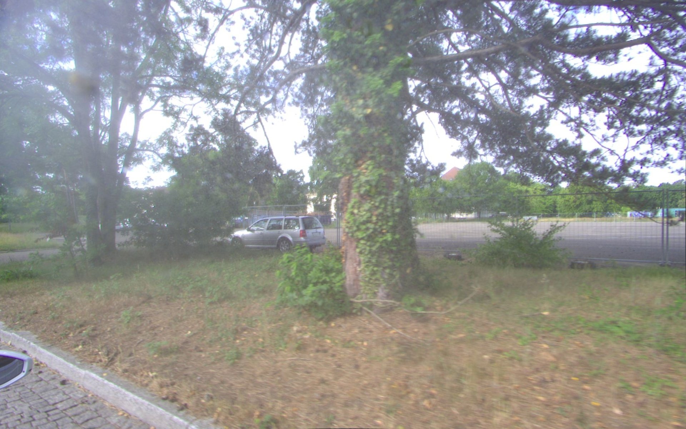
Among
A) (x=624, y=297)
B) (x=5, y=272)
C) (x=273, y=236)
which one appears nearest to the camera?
(x=624, y=297)

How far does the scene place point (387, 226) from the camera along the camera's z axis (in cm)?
395

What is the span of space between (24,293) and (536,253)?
10.7 metres

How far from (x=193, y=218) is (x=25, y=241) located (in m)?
15.5

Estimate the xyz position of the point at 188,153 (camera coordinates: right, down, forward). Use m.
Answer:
(-4.46, -1.87, 10.07)

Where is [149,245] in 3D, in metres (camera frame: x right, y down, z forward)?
(-6.10, 0.74, 11.03)

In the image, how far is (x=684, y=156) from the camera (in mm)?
7052

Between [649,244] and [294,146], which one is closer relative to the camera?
[294,146]

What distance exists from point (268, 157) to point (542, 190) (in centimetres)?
955

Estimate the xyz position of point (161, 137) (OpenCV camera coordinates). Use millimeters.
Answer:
(-6380, -2830, 12301)

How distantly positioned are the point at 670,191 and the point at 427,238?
9003mm

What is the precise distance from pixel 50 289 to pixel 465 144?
39.4 ft

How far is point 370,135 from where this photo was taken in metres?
3.78

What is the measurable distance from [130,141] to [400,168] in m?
11.5

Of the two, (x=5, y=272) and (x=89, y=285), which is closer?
(x=89, y=285)

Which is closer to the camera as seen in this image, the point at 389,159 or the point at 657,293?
the point at 389,159

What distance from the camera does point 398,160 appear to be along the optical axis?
3.96m

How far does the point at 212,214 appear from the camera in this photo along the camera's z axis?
1004 cm

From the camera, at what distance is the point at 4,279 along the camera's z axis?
7487 mm

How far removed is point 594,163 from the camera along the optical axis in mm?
7929

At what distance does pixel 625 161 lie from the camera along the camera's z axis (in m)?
7.65

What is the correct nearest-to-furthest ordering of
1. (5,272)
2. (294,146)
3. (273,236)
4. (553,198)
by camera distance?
(5,272), (553,198), (294,146), (273,236)

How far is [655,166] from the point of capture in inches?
286
